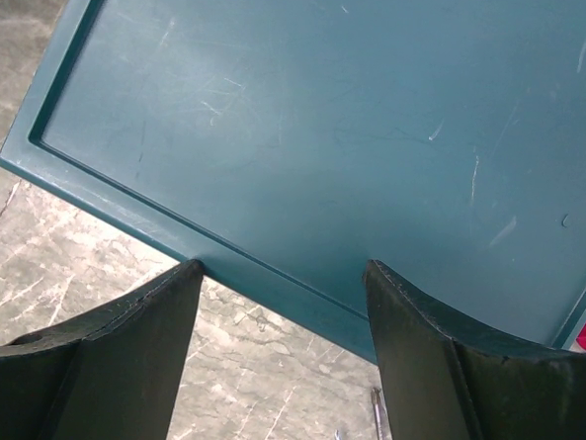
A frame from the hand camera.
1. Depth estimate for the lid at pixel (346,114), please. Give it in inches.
5.7 in
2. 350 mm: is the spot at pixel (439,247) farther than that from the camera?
No
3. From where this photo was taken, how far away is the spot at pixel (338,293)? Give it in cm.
15.1 cm
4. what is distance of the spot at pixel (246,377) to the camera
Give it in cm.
32.3 cm
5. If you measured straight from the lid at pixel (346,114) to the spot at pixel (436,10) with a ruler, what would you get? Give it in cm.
5.0 cm
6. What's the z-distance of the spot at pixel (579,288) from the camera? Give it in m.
0.147 m
